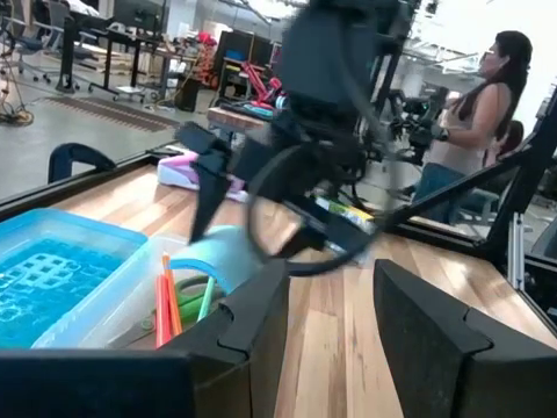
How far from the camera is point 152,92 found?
4.887 meters

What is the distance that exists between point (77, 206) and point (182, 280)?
9.32 inches

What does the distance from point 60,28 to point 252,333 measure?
203.52 inches

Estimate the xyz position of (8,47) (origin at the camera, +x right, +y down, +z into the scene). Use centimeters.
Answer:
(-256.3, -154.2, 373.5)

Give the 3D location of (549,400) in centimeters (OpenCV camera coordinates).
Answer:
(3.1, 2.2, 4.0)

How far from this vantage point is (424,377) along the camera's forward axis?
2.80 inches

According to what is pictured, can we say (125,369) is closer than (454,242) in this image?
Yes

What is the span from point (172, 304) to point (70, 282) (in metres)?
0.112

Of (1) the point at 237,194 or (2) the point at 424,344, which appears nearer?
(2) the point at 424,344

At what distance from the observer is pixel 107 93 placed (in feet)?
16.456

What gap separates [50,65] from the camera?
4.771 metres

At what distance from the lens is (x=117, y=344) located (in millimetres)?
313

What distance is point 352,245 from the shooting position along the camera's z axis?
31.2 cm

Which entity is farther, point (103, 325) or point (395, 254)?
point (395, 254)

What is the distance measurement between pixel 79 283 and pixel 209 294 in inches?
4.93

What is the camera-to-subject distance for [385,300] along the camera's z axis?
0.297 feet

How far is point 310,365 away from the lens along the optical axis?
0.345m
